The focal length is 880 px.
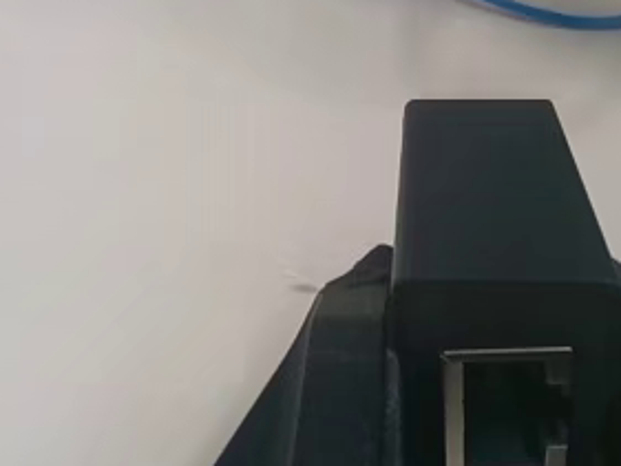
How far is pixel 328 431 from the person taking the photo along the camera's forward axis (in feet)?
0.21

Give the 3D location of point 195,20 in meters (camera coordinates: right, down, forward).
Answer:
(-0.039, -0.074, 0.310)

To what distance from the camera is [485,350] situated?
0.07m

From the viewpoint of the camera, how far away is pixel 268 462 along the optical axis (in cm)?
6.6

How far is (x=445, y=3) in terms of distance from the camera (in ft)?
1.12

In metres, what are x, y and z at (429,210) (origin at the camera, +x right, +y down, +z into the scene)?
(0.012, -0.002, 0.086)

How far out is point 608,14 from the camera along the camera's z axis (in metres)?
0.35

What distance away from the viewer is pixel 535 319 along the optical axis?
71mm

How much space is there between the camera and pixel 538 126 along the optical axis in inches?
4.07

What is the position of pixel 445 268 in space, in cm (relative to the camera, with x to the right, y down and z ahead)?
(1.1, 0.3, 7.4)

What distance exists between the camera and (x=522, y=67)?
0.32 metres

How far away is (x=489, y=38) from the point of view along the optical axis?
0.33m
